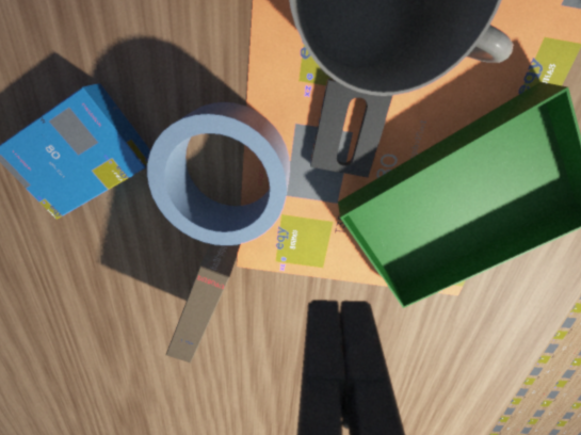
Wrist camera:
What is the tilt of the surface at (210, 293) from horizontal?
about 0°
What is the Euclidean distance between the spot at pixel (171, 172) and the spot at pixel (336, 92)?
about 136 millimetres
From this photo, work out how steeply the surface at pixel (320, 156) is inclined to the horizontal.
about 0°
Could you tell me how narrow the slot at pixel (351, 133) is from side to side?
about 14 millimetres
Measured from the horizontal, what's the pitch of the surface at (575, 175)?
about 90°
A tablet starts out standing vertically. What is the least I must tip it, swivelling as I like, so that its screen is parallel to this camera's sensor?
about 63°
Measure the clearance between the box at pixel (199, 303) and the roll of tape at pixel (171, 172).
about 7 millimetres
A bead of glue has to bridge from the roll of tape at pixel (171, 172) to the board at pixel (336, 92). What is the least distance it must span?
about 17 millimetres
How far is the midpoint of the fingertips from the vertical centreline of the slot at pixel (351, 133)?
about 30 millimetres
